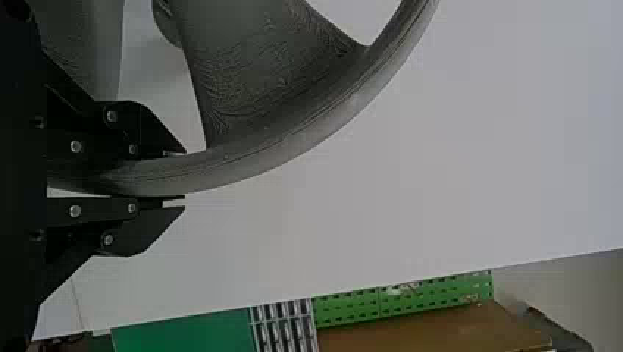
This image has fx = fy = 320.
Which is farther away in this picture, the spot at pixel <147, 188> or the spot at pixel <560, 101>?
spot at pixel <560, 101>
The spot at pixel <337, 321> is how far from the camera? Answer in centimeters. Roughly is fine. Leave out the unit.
129
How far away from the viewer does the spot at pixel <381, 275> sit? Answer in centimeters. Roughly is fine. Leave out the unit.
36
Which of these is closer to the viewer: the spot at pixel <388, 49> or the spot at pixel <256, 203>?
spot at pixel <388, 49>
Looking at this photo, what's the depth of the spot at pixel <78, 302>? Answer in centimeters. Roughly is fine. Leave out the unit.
34
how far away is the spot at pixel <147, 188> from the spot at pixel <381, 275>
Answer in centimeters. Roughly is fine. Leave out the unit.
30
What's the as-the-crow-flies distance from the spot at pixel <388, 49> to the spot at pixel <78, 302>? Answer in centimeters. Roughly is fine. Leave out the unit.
41
